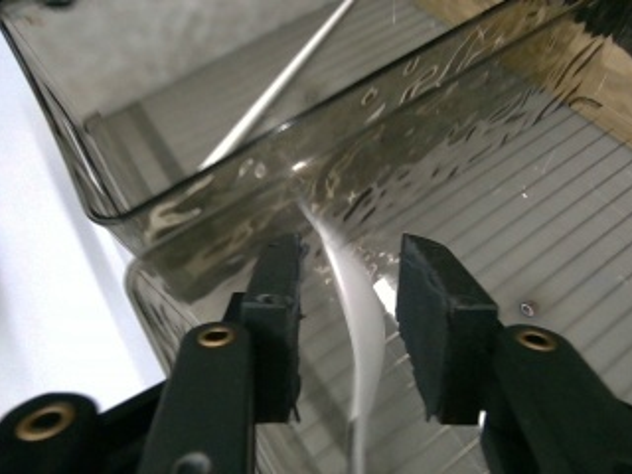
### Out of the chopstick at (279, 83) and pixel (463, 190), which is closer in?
pixel (463, 190)

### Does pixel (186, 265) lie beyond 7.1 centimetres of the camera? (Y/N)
Y

